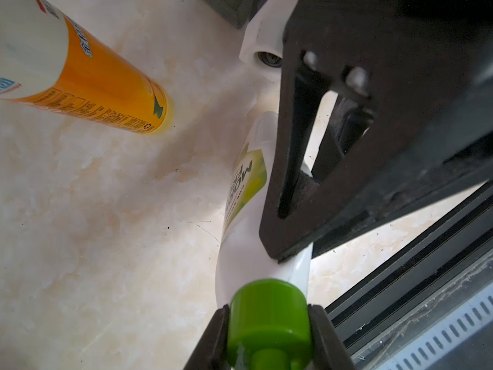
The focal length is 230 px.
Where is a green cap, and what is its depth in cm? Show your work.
Location: (268, 336)
Endpoints: (227, 342), (311, 342)
Size in the image = 311 - 227 = 84 px
Physical size: about 2.7 cm
Distance from the camera = focal length * physical size / size in the image = 230 * 2.7 / 84 = 7.4 cm
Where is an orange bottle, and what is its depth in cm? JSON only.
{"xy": [17, 52], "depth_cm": 9.3}
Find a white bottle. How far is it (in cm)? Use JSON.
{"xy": [254, 169], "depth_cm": 14.0}
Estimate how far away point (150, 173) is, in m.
0.258
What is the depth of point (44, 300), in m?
0.276
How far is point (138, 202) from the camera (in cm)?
26.1
